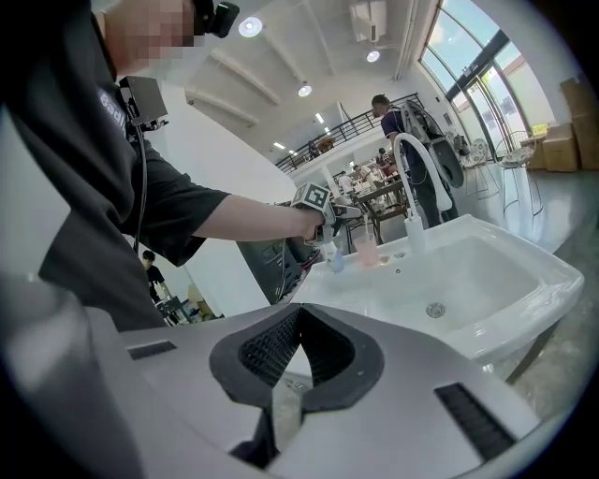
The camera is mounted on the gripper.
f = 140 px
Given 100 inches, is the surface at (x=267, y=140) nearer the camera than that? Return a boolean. false
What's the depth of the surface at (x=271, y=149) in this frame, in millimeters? approximately 6754 millimeters
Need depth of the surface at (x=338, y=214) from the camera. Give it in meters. approximately 0.383 meters
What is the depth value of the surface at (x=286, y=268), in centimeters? approximately 146.3 centimeters
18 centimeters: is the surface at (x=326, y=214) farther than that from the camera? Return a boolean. true
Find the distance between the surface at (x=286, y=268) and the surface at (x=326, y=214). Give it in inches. approximately 47.4 inches
